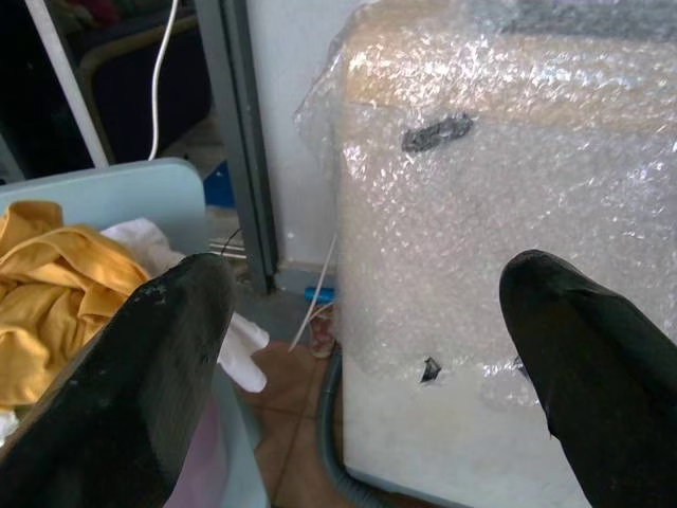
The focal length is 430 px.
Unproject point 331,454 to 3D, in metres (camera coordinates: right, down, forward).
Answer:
(-0.024, 0.423, 0.904)

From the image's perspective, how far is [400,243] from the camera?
0.391 m

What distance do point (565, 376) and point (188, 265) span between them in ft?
0.244

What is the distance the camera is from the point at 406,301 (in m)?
0.420

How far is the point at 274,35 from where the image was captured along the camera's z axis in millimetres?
870

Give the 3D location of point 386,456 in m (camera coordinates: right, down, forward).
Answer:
(0.078, 0.364, 0.769)

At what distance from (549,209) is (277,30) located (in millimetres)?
732

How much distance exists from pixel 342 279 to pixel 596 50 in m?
0.304

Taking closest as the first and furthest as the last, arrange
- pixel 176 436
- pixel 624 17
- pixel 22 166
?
1. pixel 176 436
2. pixel 624 17
3. pixel 22 166

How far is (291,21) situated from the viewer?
2.783ft

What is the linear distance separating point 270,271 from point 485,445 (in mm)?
748

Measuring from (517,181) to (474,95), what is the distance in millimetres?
72

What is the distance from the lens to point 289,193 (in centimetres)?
108.8

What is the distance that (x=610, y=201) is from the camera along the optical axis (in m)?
0.314

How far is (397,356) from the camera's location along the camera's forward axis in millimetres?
463

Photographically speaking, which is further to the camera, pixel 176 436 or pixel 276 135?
pixel 276 135

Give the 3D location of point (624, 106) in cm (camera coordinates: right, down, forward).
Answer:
(18.6, -9.6, 28.5)

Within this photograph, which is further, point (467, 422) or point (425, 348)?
point (467, 422)

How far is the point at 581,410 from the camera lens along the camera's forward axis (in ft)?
0.237

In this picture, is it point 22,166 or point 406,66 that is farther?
point 22,166

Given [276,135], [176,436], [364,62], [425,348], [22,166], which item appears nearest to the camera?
[176,436]

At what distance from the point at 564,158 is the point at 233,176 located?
841 mm

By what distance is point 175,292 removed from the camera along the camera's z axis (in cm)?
7.6
